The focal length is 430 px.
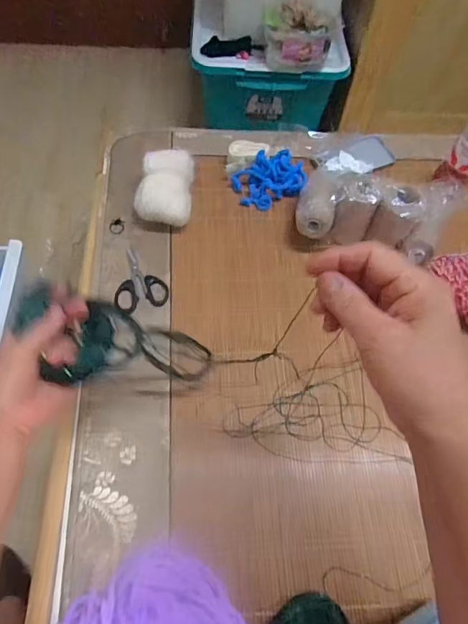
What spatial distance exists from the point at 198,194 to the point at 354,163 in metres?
0.29

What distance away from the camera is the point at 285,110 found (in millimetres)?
1341

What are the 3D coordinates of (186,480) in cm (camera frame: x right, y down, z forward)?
(-5.8, 20.4, 52.0)

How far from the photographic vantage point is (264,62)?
1251 mm

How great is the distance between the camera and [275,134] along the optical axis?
82.3 centimetres

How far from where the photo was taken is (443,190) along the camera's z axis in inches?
23.84

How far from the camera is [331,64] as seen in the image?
129.6 centimetres

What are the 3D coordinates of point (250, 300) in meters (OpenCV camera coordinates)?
(0.024, -0.018, 0.643)

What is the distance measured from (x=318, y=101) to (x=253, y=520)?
121.7cm

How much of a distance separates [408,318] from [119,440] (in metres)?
0.41

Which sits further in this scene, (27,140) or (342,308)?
(27,140)

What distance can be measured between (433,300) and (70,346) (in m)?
0.31

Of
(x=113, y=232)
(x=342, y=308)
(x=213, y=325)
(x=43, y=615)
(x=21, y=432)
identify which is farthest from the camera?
(x=113, y=232)

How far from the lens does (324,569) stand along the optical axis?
486 mm

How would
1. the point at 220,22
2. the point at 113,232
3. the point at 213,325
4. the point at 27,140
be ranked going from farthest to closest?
the point at 27,140 → the point at 220,22 → the point at 113,232 → the point at 213,325

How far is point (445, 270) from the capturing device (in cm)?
63.2

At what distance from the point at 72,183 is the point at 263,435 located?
1.20m

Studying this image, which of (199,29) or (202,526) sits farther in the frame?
(199,29)

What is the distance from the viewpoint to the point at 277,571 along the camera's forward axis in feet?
1.58

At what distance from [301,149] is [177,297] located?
1.281ft

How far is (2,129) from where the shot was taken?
1.62 meters

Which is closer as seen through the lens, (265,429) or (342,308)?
(342,308)

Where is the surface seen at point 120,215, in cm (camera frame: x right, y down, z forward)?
(-18.5, -15.7, 69.6)
